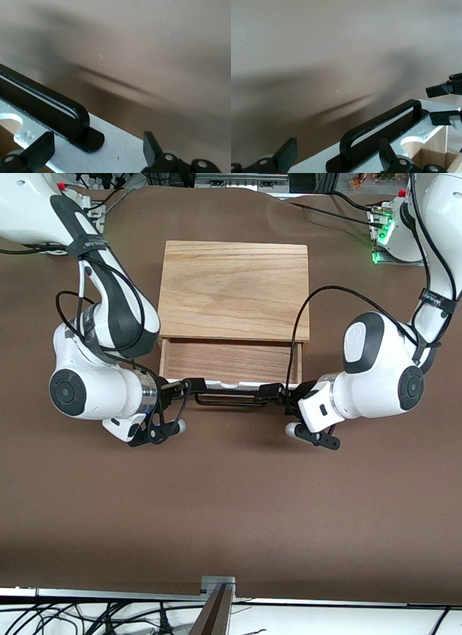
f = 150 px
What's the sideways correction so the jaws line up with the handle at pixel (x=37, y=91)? left 6.3 centimeters
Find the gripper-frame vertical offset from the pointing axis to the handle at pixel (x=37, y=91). up 4.7 centimeters
